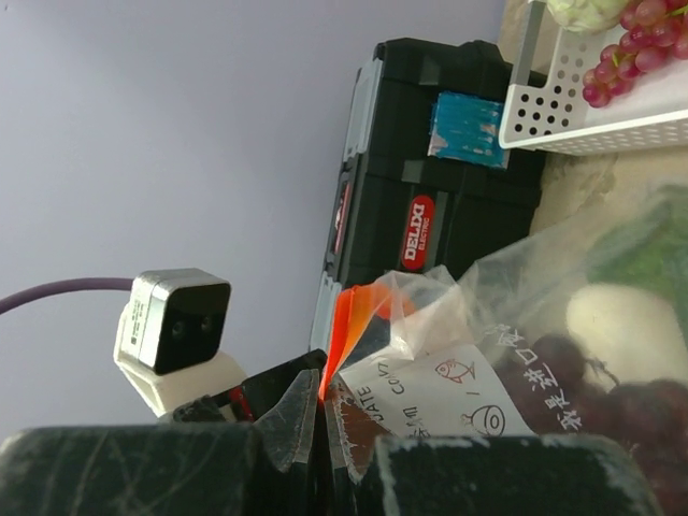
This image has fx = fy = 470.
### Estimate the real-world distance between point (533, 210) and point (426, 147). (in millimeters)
Approx. 152 millimeters

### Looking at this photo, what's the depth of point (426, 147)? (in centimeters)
Approx. 49 centimeters

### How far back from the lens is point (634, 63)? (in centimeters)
Approx. 39 centimeters

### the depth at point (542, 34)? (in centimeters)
Approx. 46 centimeters

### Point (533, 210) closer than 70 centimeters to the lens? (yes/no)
Yes

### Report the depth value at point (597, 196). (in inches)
Approx. 18 inches

